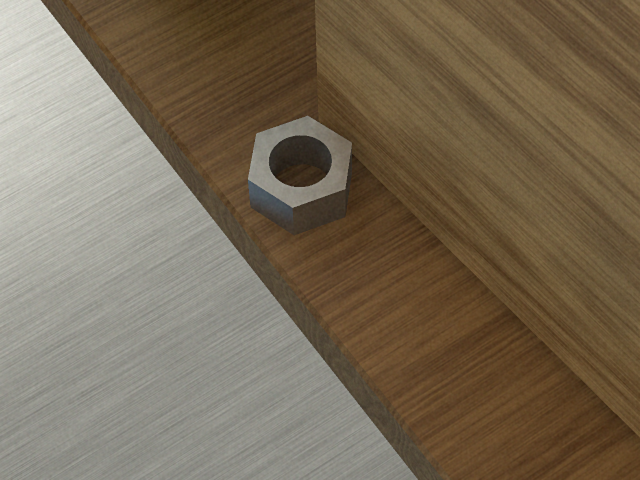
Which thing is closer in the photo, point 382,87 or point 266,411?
point 382,87

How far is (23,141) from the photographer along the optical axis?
1576 millimetres

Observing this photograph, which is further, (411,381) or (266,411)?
(266,411)

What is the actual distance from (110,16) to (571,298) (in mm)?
253

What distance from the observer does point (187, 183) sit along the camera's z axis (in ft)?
2.423

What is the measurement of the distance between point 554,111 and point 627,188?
0.112ft

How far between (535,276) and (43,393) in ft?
2.847

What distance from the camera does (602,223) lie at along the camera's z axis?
1.874 feet

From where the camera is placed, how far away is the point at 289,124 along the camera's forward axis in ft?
2.290

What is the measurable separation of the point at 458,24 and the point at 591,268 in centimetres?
9.6

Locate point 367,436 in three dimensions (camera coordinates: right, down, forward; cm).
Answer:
(3.8, 15.9, 141.4)

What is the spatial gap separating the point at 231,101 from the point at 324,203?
0.245 ft

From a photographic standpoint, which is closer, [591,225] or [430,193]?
[591,225]

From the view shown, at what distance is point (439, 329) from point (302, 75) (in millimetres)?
134

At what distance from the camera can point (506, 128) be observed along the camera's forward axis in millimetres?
588

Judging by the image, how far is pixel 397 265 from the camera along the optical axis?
0.686m

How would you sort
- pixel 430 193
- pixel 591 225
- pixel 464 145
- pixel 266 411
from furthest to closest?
pixel 266 411 > pixel 430 193 > pixel 464 145 > pixel 591 225

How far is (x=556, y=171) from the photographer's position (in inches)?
22.71

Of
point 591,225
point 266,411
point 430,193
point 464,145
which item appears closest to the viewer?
point 591,225

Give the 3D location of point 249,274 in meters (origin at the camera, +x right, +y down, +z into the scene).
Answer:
(-0.060, 0.030, 1.497)

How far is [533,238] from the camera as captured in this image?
2.032 ft

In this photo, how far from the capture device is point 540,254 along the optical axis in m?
0.622

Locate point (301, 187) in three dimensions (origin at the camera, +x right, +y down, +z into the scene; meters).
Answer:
(-0.007, -0.020, 0.682)
